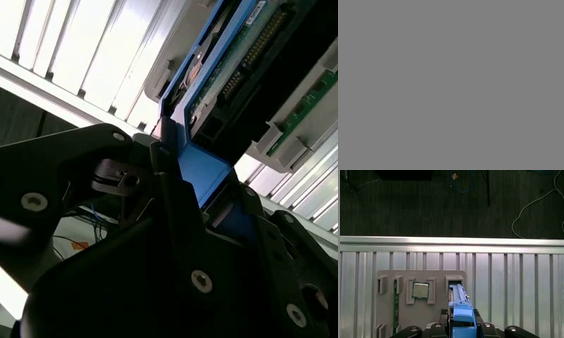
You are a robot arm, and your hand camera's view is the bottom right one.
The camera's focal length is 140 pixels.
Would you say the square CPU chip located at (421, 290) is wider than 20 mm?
Yes.
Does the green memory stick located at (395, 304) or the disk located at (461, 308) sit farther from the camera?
The green memory stick.
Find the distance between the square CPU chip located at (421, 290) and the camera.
309 mm.
